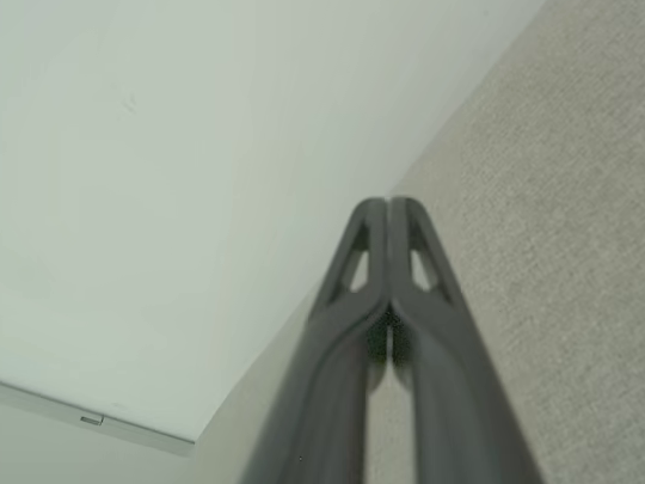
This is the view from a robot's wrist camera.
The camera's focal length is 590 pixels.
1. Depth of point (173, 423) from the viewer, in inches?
45.4 inches
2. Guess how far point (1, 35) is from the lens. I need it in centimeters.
66.2 centimeters
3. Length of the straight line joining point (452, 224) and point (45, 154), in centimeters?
60.7 centimeters
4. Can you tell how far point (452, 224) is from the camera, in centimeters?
35.1 centimeters
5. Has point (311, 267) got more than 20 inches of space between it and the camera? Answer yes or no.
yes
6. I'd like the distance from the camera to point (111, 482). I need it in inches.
44.1 inches
